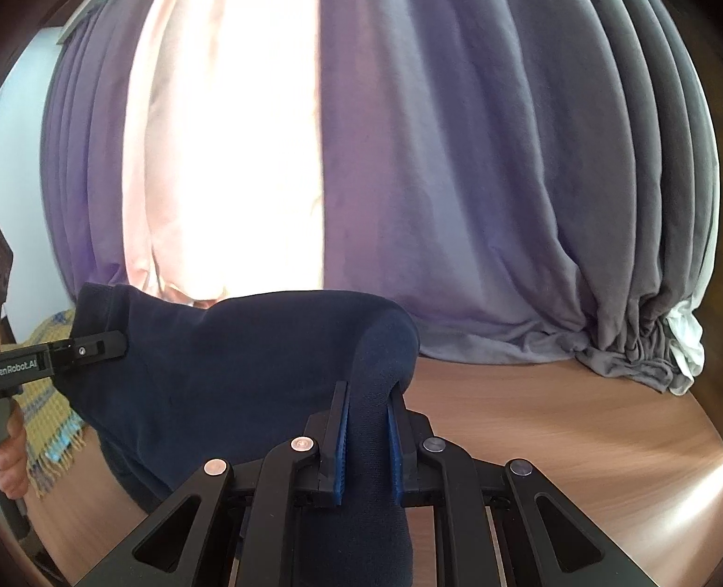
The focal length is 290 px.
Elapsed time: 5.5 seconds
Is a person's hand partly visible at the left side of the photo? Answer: Yes, it is.
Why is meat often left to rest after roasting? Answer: Resting allows the juices to redistribute, so the meat stays moist when it is carved.
Farther one, pixel (244, 369) or the wooden floor at (572, 432)? Answer: It would be the wooden floor at (572, 432).
Of pixel (386, 414) and pixel (259, 409), which lies nearer to the camera? Answer: Pixel (386, 414), it seems.
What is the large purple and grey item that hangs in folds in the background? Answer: It is a curtain.
I need the actual distance from the wooden floor at (572, 432) to pixel (259, 409), not the on-screen one. (in metres) Answer: They're about 0.426 metres apart.
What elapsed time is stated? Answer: 5.5 seconds
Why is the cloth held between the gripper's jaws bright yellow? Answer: The cloth held between the jaws is not bright yellow; it is dark navy blue.
